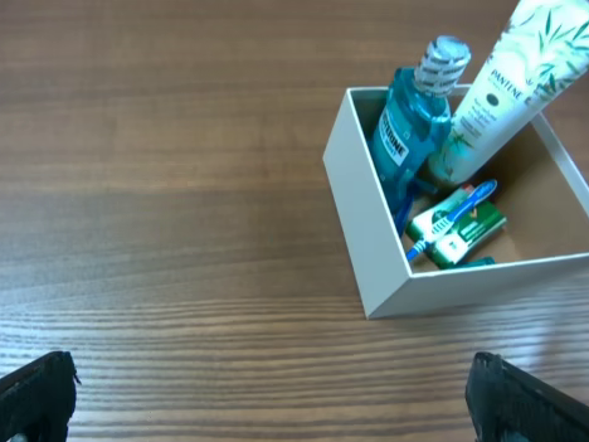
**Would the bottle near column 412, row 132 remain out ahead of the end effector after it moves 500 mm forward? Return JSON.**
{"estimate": false}

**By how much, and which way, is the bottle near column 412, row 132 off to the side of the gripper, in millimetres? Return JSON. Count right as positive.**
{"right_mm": 112}

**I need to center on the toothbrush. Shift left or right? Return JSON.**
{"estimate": "right"}

